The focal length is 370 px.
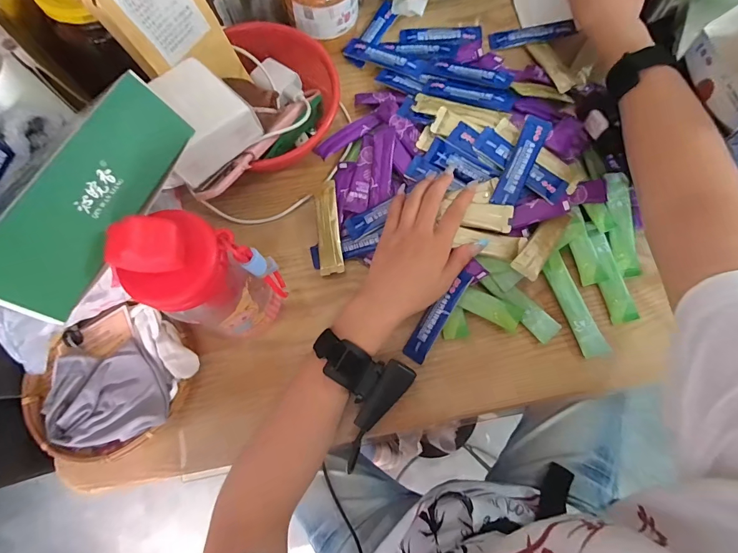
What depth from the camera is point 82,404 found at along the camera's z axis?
0.347 meters

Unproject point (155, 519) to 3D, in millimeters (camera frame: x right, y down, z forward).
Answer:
(-545, 622, 946)

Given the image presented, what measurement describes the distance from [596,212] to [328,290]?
0.307 m

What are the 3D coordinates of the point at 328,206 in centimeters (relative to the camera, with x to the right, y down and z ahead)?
(-4.3, -7.5, 39.9)

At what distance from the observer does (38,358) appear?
1.060ft

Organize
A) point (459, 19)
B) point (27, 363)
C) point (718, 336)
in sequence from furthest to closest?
1. point (459, 19)
2. point (27, 363)
3. point (718, 336)

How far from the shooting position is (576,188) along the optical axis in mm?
387

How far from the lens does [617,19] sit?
381 millimetres

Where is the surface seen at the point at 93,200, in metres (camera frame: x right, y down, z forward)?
(-0.162, -0.045, 0.217)

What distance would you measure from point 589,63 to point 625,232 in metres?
0.222

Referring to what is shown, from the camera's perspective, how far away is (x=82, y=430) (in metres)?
0.338

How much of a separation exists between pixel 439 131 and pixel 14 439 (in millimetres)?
527

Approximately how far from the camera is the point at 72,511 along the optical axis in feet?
3.572

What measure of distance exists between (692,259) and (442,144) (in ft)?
0.782

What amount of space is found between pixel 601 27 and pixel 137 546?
136.5 centimetres

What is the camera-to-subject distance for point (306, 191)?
0.428 m

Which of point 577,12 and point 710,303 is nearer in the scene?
point 710,303

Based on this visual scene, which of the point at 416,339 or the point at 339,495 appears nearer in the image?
the point at 416,339

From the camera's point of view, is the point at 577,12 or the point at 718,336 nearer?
the point at 718,336

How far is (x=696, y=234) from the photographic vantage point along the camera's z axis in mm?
281

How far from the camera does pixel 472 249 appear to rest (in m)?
0.368

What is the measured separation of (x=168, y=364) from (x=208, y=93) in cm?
26.0

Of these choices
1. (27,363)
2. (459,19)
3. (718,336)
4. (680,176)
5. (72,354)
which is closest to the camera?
(718,336)
